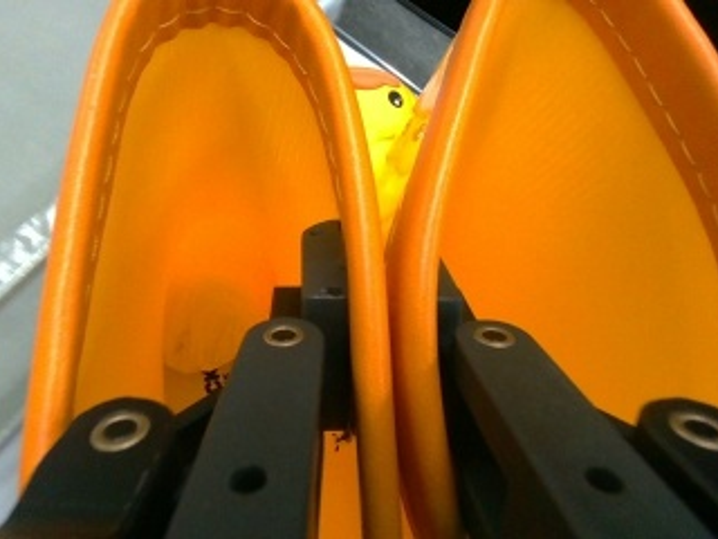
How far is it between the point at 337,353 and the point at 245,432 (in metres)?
0.032

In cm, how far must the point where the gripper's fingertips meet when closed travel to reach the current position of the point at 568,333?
9.8

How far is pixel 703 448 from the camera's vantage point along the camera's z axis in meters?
0.060

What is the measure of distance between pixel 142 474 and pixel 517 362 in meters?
0.051

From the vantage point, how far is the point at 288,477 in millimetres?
51

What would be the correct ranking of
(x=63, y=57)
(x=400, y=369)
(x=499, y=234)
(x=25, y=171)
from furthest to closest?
(x=63, y=57), (x=25, y=171), (x=499, y=234), (x=400, y=369)

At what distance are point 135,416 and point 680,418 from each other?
0.070 metres

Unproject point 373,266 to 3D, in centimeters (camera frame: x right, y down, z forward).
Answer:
(0.2, -0.1, 8.4)

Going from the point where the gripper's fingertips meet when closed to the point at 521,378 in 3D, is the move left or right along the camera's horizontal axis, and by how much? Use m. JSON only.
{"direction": "right", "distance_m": 0.019}

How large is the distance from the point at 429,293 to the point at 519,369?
0.78 inches

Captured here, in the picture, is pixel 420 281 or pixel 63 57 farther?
pixel 63 57

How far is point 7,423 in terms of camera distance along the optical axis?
38.1 cm

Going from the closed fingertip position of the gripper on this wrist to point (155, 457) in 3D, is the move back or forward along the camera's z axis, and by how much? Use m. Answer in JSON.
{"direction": "back", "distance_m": 0.056}

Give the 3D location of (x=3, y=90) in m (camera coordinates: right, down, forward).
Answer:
(-0.345, -0.173, 0.449)

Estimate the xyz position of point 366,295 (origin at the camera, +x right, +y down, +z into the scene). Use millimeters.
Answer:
(1, 4, 82)

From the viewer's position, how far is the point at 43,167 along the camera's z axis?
441 millimetres

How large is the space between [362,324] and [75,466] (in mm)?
45

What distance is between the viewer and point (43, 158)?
443mm

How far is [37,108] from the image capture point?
0.455m

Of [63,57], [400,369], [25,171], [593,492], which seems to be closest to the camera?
[593,492]

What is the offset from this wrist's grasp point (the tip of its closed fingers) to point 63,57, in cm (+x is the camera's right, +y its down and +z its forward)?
(-30.6, -22.0, 36.7)

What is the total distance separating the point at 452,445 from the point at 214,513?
0.143 ft

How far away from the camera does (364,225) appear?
0.284 ft

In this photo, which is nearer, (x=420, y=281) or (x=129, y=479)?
(x=129, y=479)

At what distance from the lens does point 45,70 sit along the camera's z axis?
0.469 meters

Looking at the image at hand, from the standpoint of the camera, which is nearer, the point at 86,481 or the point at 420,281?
the point at 86,481

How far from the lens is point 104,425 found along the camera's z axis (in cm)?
6.0
